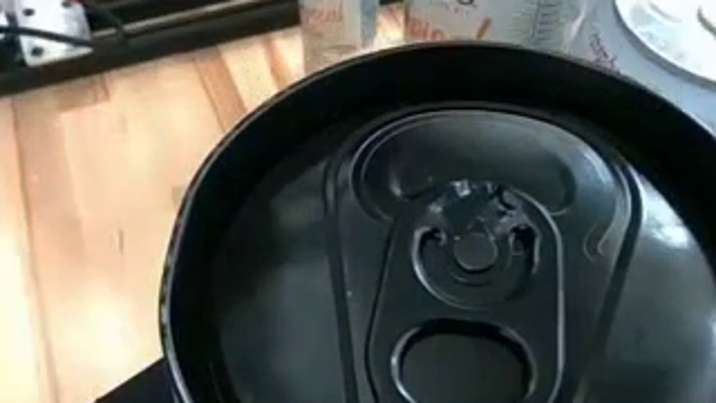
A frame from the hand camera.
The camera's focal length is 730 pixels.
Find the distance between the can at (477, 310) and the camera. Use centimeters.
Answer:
7.4 centimetres.
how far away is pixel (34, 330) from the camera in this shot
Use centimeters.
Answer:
44.0 centimetres.
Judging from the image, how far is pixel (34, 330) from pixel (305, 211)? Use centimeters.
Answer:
40.5 centimetres.
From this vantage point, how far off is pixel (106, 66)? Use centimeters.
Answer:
58.5 centimetres.
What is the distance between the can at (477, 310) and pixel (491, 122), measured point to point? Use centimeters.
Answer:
2.7 centimetres.
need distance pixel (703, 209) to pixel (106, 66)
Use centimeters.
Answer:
56.4 centimetres.
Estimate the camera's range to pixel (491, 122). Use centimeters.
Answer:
9.1 centimetres.
